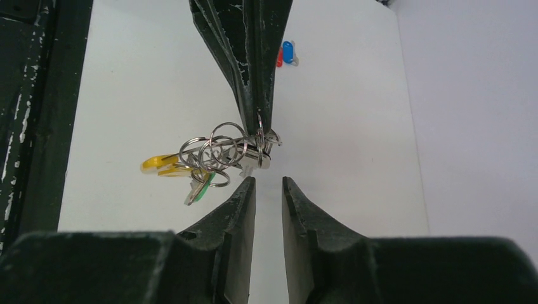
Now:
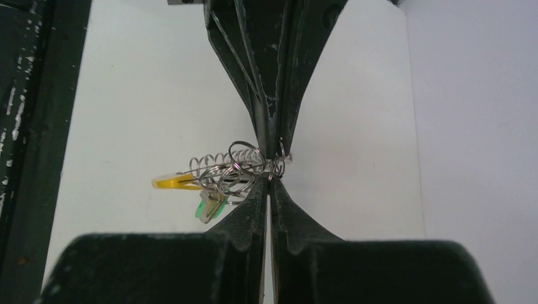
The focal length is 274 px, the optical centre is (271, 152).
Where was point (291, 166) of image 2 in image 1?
[288, 163]
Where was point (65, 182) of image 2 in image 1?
[69, 182]
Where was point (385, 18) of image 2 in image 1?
[376, 19]
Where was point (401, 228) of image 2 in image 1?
[403, 223]
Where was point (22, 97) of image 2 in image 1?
[28, 102]
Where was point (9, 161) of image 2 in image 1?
[17, 162]
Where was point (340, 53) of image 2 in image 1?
[332, 53]
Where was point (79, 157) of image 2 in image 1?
[82, 158]
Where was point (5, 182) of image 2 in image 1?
[13, 182]
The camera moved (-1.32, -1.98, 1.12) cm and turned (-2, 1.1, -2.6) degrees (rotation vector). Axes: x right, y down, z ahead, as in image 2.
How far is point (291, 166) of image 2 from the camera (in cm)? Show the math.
In image 1: (288, 163)
Lens distortion: small
With the camera's turn undone = (288, 163) rotated by (2, -1.1, 2.6) degrees = (282, 154)
Shift in y = 154 − 166 = -12 px
Pixels from centre = 154 − 152 = 2 px
Depth = (focal length × move down − pixels from centre × move ahead) ÷ shift = (274 × (-1.98) − 2 × 1.12) ÷ (-12) = (-542.52 − 2.24) ÷ (-12) = -544.76 ÷ (-12) = 45.4 cm
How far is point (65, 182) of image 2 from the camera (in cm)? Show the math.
In image 1: (69, 182)
Lens distortion: small
With the camera's turn undone = (69, 182) rotated by (2, -1.1, 2.6) degrees = (60, 163)
Shift in y = 163 − 182 = -19 px
Pixels from centre = 163 − 152 = 11 px
Depth = (focal length × move down − pixels from centre × move ahead) ÷ shift = (274 × (-1.98) − 11 × 1.12) ÷ (-19) = (-542.52 − 12.32) ÷ (-19) = -554.84 ÷ (-19) = 29.2 cm
